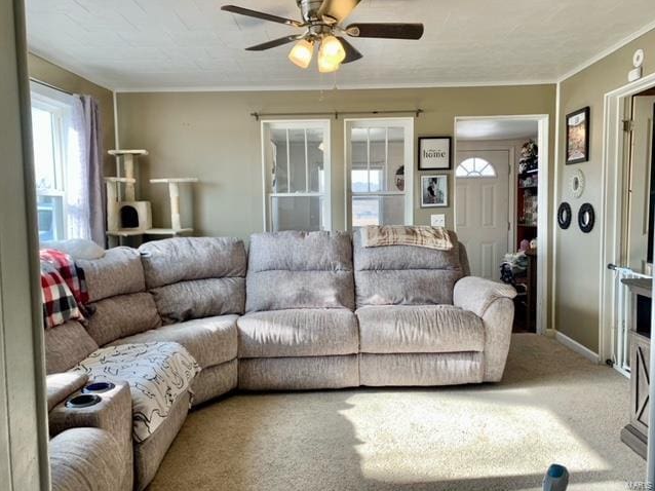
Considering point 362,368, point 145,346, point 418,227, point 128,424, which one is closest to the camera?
point 128,424

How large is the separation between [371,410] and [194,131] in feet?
9.86

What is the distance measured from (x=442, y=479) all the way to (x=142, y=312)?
2058 mm

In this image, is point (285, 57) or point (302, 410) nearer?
point (302, 410)

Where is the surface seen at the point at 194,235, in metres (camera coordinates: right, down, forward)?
(-1.30, -0.10, 4.30)

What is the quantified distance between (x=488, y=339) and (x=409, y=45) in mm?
2093

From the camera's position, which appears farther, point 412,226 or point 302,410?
point 412,226

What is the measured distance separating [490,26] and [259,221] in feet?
8.31

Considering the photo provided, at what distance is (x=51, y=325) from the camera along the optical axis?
221 cm

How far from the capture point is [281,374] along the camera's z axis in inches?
114

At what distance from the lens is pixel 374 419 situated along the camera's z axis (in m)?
2.52

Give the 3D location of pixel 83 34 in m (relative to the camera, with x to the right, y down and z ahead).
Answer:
(-1.58, -1.37, 2.85)

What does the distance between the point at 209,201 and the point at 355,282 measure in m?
1.72

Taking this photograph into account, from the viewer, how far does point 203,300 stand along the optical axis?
3211mm

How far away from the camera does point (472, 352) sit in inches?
113

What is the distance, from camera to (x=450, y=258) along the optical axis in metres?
3.54

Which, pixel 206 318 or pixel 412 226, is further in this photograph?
pixel 412 226

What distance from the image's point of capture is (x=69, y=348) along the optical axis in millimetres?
2221

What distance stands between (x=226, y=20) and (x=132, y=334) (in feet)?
6.64

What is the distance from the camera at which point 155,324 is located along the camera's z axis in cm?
296

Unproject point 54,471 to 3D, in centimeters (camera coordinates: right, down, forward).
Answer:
(-75, 63, 121)

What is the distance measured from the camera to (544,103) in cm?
404

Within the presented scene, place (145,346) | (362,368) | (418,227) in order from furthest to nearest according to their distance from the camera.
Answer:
(418,227) > (362,368) > (145,346)
